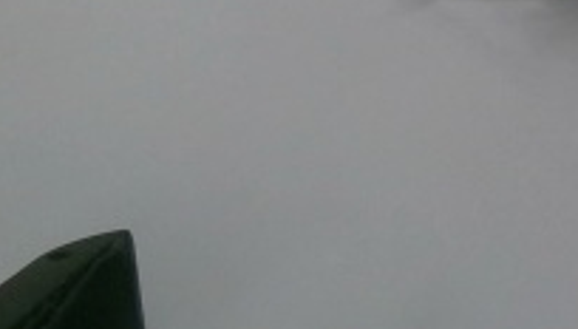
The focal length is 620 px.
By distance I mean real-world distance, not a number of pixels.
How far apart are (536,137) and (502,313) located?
9.9cm

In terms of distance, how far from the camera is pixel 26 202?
221 mm

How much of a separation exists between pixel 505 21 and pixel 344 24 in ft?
0.299

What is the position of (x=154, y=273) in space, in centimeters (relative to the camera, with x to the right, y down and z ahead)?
(-4.2, 3.5, 19.7)

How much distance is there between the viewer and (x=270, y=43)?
0.304 metres

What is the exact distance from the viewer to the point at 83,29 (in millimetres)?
308

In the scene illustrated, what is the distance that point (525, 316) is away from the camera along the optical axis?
184 mm

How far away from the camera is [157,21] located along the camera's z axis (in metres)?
0.317

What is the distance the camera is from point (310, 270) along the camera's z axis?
198 mm

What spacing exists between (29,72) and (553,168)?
22.4 centimetres

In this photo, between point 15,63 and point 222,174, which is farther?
point 15,63

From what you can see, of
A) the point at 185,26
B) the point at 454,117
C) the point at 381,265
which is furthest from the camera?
the point at 185,26

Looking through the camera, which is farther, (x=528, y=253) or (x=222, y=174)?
(x=222, y=174)

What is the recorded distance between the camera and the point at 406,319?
0.602ft

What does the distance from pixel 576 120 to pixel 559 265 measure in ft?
0.301

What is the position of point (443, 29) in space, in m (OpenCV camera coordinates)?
(0.082, -0.071, 0.322)

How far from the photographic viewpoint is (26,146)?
24.3cm

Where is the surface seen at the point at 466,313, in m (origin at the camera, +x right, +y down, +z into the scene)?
(0.056, 0.047, 0.185)

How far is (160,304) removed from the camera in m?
0.188

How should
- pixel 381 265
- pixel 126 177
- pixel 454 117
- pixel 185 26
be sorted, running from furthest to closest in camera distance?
pixel 185 26
pixel 454 117
pixel 126 177
pixel 381 265

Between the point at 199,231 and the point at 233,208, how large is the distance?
0.049 ft

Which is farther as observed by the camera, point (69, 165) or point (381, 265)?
point (69, 165)

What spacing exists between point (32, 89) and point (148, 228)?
0.097 m
